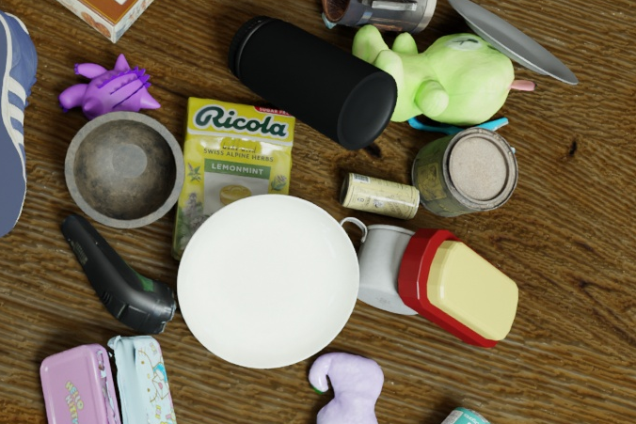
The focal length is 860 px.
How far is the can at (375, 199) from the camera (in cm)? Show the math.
Opposite edges: (341, 188), (419, 205)
Real size ~ 8.7 cm
Size in the image = sqrt((419 - 341)**2 + (205 - 188)**2) = 80 px
Distance = focal length * real size / size in the image = 860 * 8.7 / 80 = 93.5 cm
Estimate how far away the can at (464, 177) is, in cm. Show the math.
Opposite edges: (411, 171), (518, 171)
Real size ~ 11.7 cm
Size in the image = 518 - 411 = 107 px
Distance = focal length * real size / size in the image = 860 * 11.7 / 107 = 94.0 cm
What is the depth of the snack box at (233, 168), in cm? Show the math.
Opposite edges: (196, 97), (178, 259)
Real size ~ 17.4 cm
Size in the image = sqrt((196 - 178)**2 + (259 - 97)**2) = 163 px
Distance = focal length * real size / size in the image = 860 * 17.4 / 163 = 91.8 cm
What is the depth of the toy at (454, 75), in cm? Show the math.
Opposite edges: (352, 54), (513, 67)
Real size ~ 18.1 cm
Size in the image = sqrt((513 - 352)**2 + (67 - 54)**2) = 162 px
Distance = focal length * real size / size in the image = 860 * 18.1 / 162 = 96.1 cm
